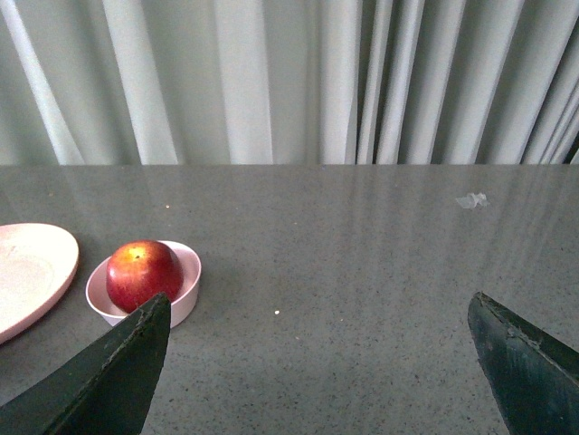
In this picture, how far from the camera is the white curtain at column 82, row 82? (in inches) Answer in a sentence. From the lens, the white curtain at column 82, row 82 is about 25 in away.
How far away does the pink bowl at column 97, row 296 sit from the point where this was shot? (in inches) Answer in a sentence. The range from the camera to the pink bowl at column 97, row 296 is 15 in.
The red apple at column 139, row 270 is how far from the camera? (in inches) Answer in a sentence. The camera is separated from the red apple at column 139, row 270 by 14 in.
